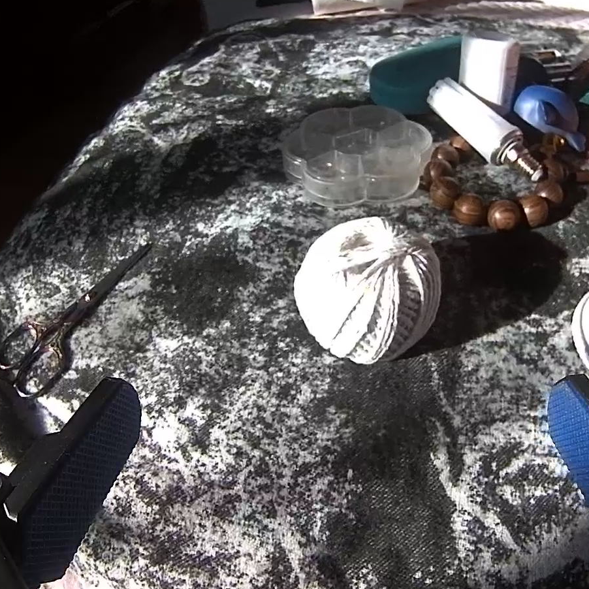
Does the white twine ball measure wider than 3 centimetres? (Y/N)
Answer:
Y.
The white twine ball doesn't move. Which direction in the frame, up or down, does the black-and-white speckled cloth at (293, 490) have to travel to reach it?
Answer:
Up.
